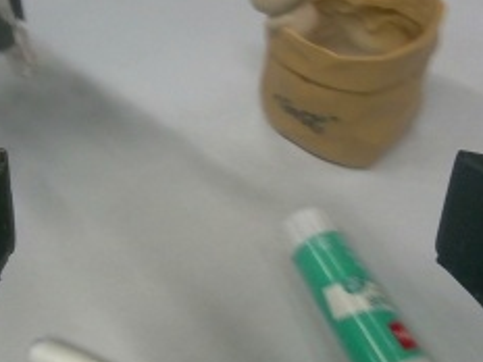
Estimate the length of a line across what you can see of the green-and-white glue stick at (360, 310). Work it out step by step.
Actual span ≈ 2.4 cm
Edges: (333, 330), (384, 294)
Span in pixels = sqrt((384 - 333)^2 + (330 - 294)^2) = 62 px
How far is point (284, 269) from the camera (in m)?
0.214
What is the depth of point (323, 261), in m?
0.187
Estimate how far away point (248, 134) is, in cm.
27.3
